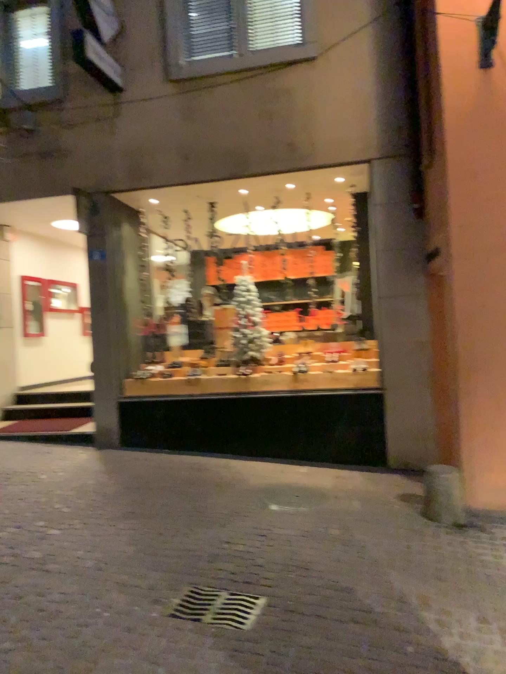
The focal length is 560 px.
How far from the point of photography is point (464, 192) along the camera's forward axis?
482cm

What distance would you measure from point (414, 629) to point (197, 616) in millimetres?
1138

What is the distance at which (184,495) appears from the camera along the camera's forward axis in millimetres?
4930

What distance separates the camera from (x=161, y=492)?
498 cm

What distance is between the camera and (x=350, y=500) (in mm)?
4910

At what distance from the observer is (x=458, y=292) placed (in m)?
4.88

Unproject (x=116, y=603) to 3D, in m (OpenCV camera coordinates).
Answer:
(-0.75, 1.52, 3.11)

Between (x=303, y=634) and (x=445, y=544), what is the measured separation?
5.47 ft

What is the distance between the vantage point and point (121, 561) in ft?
11.9

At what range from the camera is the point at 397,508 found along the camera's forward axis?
4.75 metres

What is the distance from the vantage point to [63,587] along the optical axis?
325cm

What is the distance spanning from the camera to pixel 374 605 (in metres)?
3.15

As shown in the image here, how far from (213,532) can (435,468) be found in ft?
6.36

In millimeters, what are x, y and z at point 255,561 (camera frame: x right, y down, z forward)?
(25, 1522, 3684)

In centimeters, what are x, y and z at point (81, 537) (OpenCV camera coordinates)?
(-121, 148, 398)
